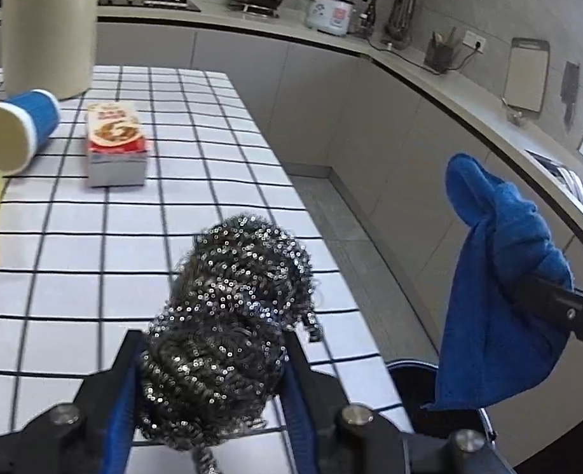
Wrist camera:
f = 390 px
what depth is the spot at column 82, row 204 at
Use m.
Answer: Approximately 0.270 metres
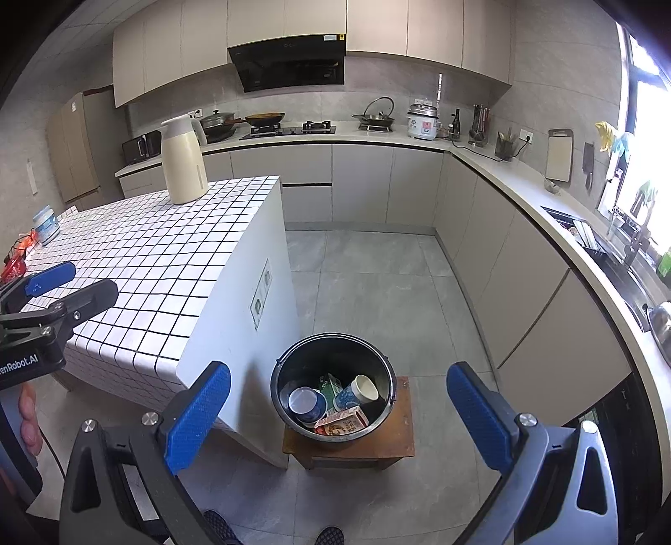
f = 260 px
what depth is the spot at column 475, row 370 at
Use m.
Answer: Approximately 1.177 metres
